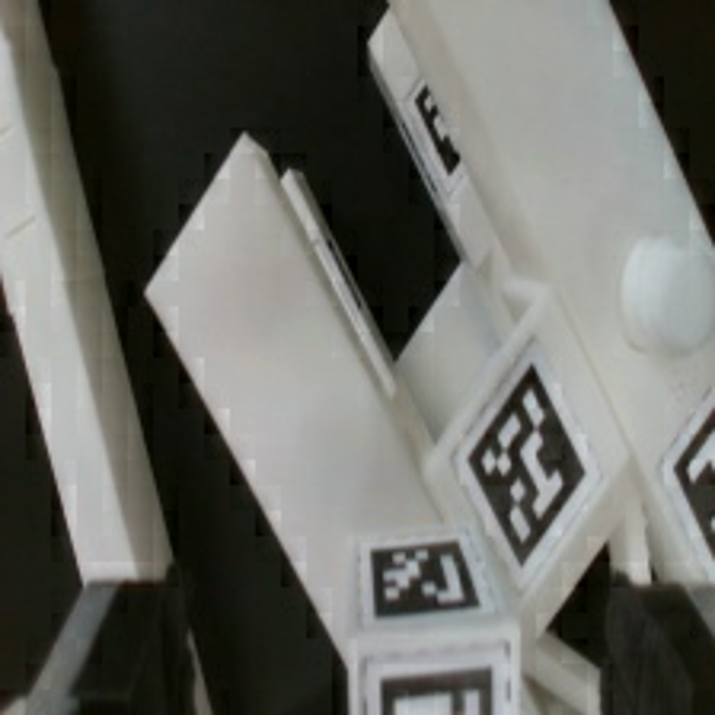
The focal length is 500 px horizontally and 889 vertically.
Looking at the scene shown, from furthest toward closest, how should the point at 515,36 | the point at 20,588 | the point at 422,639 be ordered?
the point at 20,588
the point at 515,36
the point at 422,639

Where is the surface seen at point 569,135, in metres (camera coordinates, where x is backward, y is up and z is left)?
(-0.112, 0.027, -0.046)

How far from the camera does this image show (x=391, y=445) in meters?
0.115

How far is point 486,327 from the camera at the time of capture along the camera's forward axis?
21.1 cm

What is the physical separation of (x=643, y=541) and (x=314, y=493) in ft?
0.268

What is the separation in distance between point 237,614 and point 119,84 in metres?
0.136

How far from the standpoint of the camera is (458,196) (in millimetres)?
179

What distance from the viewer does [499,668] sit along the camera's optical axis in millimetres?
87

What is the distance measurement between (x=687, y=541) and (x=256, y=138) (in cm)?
17.0

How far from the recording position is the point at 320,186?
0.213 metres

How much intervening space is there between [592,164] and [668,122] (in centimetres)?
13.2

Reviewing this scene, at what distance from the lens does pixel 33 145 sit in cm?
18.1

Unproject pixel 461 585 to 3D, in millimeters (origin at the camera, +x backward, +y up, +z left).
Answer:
(-97, -25, -19)

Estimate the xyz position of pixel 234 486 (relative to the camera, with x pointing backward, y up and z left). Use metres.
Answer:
(-0.221, -0.033, 0.056)

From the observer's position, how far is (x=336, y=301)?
116mm

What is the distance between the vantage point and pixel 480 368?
0.700 ft

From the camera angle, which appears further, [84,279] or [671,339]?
[84,279]

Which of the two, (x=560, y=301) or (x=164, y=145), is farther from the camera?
(x=164, y=145)

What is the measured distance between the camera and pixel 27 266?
0.181 meters

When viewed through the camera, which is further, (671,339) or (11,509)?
(11,509)

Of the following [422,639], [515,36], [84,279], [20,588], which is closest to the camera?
[422,639]
